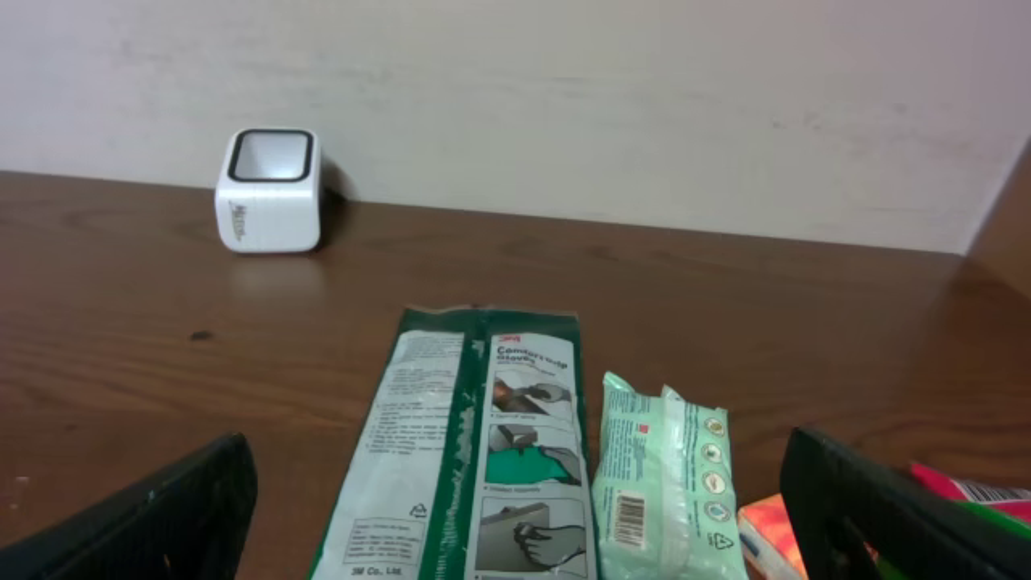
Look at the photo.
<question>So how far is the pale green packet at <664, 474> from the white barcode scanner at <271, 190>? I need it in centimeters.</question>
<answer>Roughly 39.0 cm.</answer>
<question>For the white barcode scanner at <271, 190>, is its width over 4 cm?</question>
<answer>Yes</answer>
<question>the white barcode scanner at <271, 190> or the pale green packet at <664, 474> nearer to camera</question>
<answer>The pale green packet sits closer.</answer>
